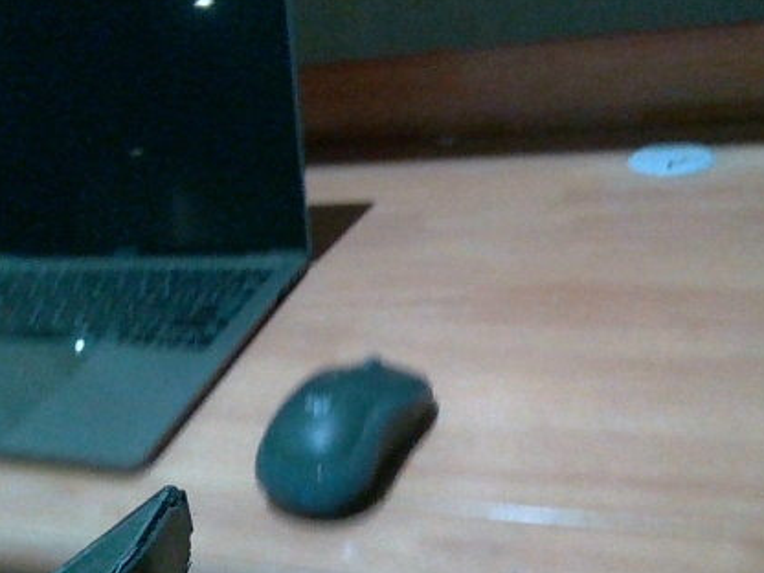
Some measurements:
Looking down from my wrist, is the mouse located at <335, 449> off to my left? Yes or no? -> yes
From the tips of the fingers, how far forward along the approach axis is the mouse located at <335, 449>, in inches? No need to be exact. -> 6
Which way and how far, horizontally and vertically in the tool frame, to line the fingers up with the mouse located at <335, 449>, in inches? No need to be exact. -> 2 to the left; 4 down
